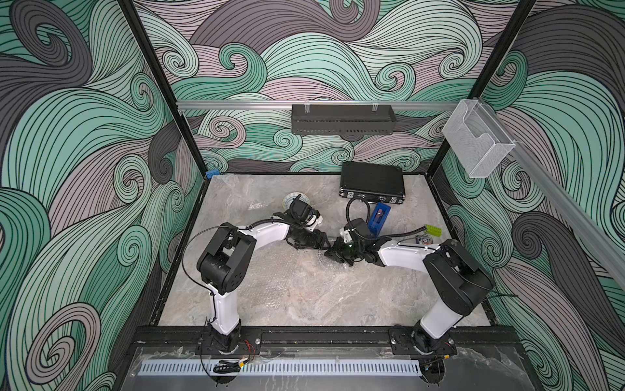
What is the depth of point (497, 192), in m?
0.85
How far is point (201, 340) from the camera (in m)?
0.74
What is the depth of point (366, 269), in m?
0.91
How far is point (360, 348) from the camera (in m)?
0.74
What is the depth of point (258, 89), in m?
0.95
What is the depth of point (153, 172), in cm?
87.1
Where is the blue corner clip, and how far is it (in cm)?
(209, 174), 124.4 cm
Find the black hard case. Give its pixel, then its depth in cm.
(356, 178), 116.2 cm
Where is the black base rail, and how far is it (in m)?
(505, 335), 0.768 m
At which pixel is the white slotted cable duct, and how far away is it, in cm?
(145, 367), 70.8 cm
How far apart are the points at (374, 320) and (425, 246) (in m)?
0.40
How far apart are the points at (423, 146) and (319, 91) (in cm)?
59.3
